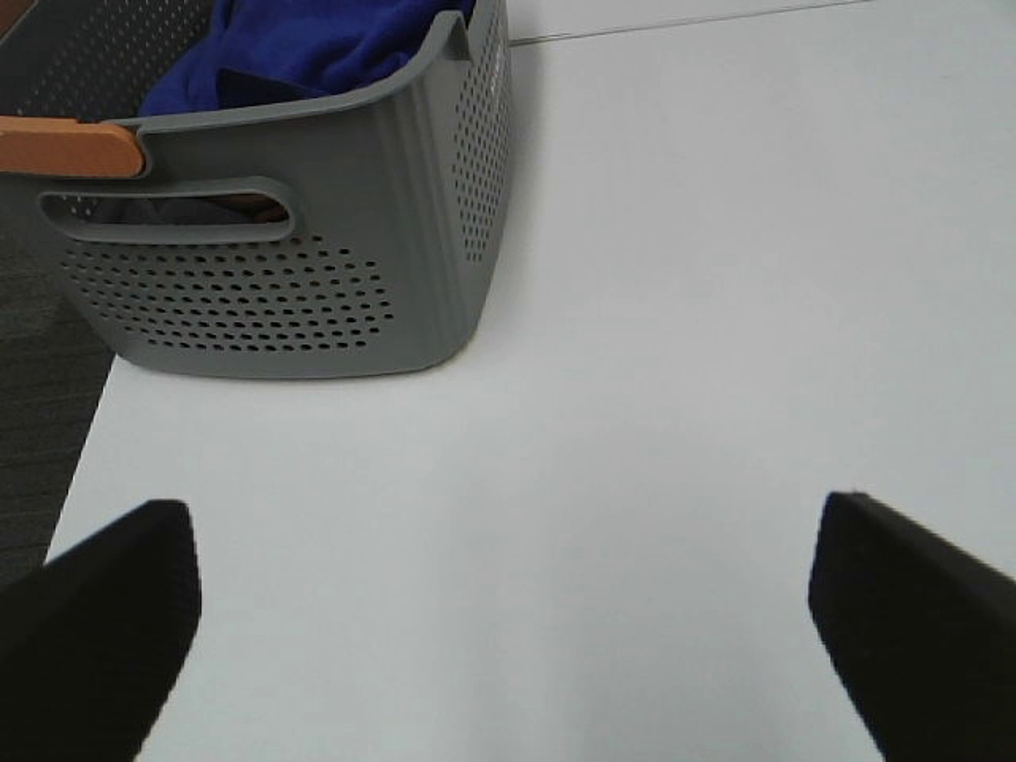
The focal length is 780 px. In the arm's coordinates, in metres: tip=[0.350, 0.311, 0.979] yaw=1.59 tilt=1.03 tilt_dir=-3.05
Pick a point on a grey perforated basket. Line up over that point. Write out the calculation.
Grey perforated basket: pixel (319, 286)
Going straight down, the gripper lands: below the image
Error right in the image ~ -0.109 m
Error up in the image ~ 0.218 m
Image right, in the arm's axes = (cos(yaw), sin(yaw)) = (cos(1.59), sin(1.59)) = (-0.019, 1.000)
Image up, in the arm's axes = (-sin(yaw), cos(yaw)) = (-1.000, -0.019)
Move = error right * image right + error up * image up = -0.109 * (-0.019, 1.000) + 0.218 * (-1.000, -0.019) = (-0.216, -0.113) m
Target = tip + move = (0.350, 0.311) + (-0.216, -0.113) = (0.134, 0.198) m
Length of the move = sqrt((-0.216)**2 + (-0.113)**2) = 0.244 m
Lined up before the move (within 0.02 m)? 0.244 >= 0.02, so no
